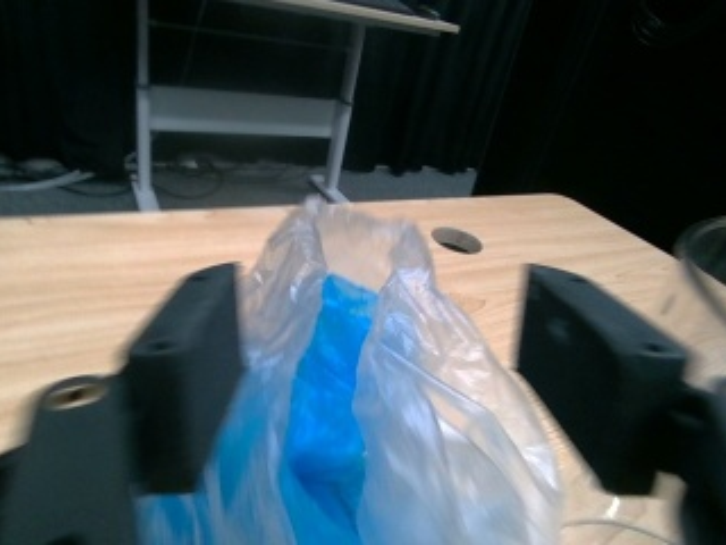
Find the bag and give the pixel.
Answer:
(361, 375)

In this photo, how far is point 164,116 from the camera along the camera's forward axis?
1578 millimetres

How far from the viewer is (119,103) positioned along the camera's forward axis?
5.448 ft

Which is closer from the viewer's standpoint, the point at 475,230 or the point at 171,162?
the point at 475,230

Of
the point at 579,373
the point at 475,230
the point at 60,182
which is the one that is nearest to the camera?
the point at 579,373

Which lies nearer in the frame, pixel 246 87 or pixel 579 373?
pixel 579 373

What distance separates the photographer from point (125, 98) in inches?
65.34

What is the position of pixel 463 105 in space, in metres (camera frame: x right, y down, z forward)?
(0.491, -0.817, 2.440)

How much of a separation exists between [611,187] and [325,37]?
44.04 inches

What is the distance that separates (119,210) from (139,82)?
1.356 ft

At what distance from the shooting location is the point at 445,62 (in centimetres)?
221.8

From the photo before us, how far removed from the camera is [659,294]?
18.75 inches

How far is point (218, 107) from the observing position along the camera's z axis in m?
1.66

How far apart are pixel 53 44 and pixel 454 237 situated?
165.5cm

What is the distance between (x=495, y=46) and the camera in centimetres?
232.5

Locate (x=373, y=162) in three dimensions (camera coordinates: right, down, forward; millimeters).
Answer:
(45, -519, 2327)

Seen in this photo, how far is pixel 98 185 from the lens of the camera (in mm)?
1687

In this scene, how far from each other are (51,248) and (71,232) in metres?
0.02
